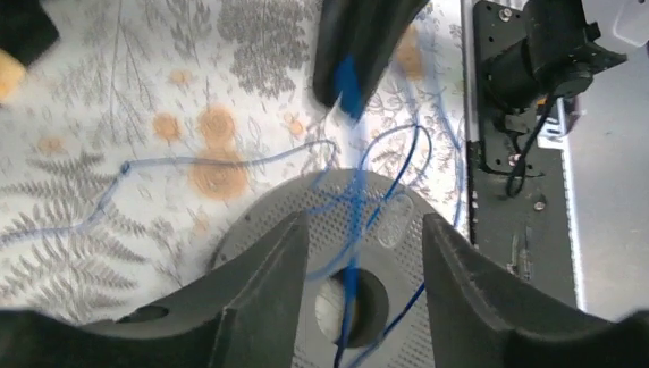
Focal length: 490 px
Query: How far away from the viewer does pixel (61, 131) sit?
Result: I'd estimate 37.9 centimeters.
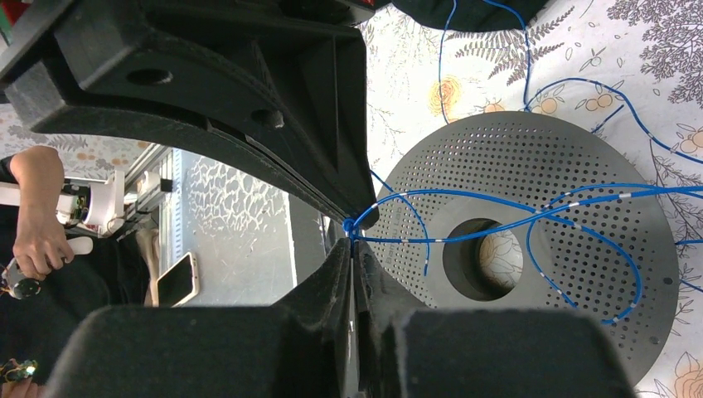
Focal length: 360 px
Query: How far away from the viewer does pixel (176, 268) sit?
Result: I'd estimate 68.3 centimeters.
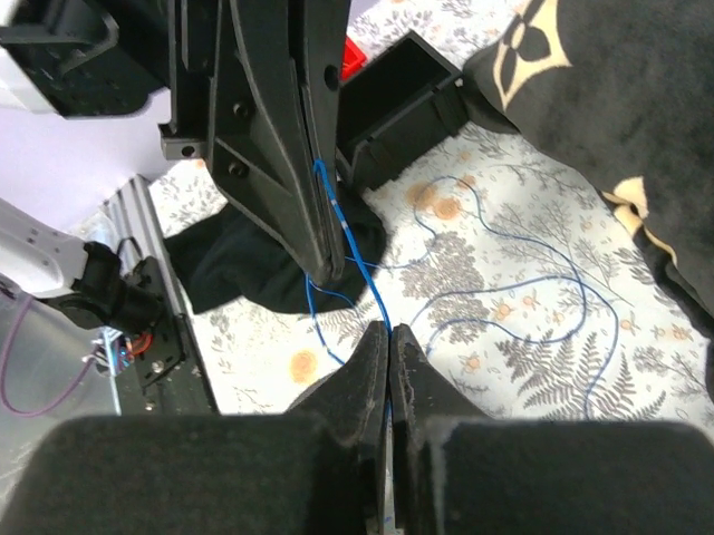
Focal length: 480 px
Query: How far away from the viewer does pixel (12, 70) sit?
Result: I'd estimate 27.3 centimeters.
